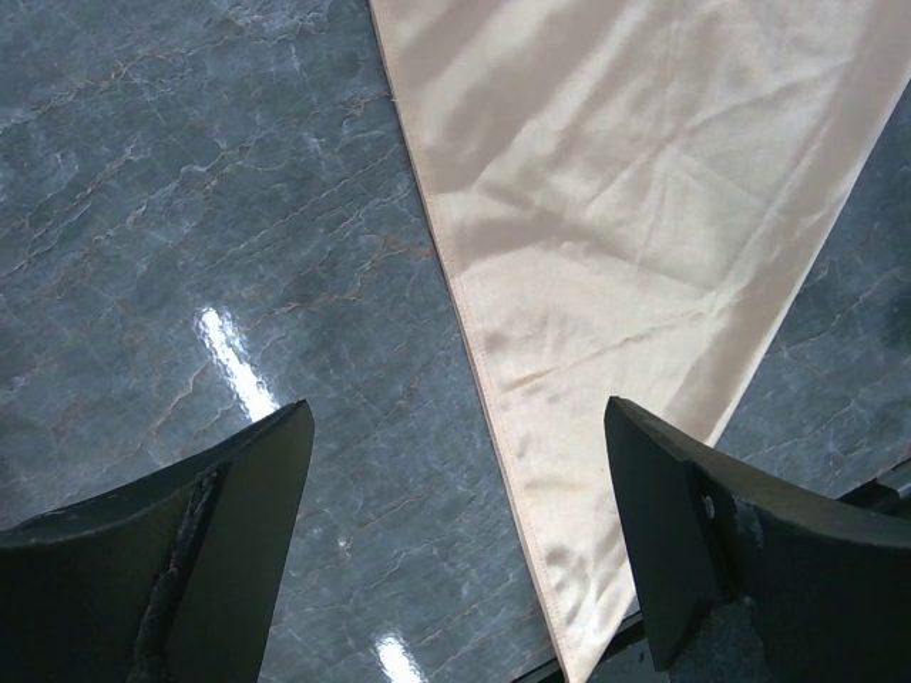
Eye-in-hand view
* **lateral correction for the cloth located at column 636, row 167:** Right 10.7 cm.
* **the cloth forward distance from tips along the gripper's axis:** 21.7 cm.
